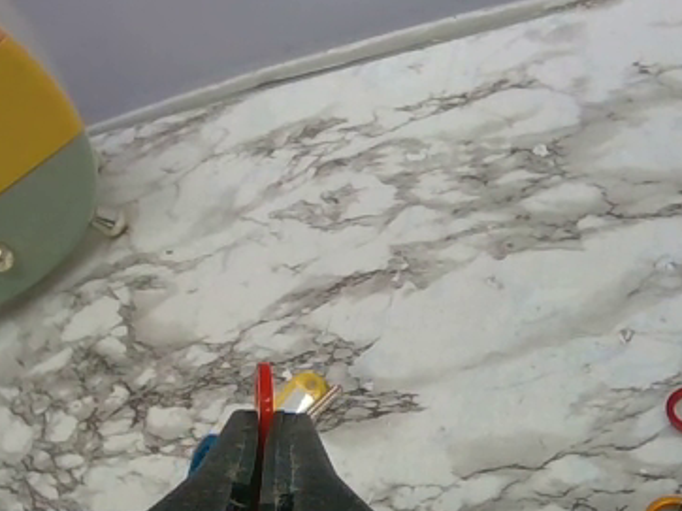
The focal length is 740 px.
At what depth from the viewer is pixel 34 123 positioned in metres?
0.529

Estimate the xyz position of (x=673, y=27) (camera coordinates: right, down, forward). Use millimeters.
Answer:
(208, -142, 491)

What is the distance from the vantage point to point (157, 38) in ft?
2.362

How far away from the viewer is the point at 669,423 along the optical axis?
1.034 feet

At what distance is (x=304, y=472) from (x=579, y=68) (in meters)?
0.457

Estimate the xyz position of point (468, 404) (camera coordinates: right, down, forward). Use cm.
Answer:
(6.2, 7.3, 36.4)

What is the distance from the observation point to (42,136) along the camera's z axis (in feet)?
1.757

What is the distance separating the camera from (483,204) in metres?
0.455

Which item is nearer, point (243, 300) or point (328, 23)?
point (243, 300)

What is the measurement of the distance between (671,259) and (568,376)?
0.262 ft

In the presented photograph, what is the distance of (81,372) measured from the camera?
516 millimetres

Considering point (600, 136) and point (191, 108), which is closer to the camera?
point (600, 136)

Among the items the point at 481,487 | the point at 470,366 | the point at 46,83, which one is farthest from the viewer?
the point at 46,83

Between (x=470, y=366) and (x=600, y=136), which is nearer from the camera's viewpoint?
(x=470, y=366)

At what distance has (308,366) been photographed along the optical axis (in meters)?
0.426

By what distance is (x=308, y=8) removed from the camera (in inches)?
26.04

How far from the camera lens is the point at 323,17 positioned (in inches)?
26.16

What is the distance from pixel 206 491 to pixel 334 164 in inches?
18.27

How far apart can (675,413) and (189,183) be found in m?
0.430

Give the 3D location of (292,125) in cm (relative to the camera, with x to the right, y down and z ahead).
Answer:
(-3.9, -10.4, 61.3)

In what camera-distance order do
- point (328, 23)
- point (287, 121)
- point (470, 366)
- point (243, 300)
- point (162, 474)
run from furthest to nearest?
1. point (328, 23)
2. point (287, 121)
3. point (243, 300)
4. point (162, 474)
5. point (470, 366)

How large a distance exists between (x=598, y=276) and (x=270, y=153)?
11.76 inches

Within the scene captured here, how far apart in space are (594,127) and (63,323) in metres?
0.405
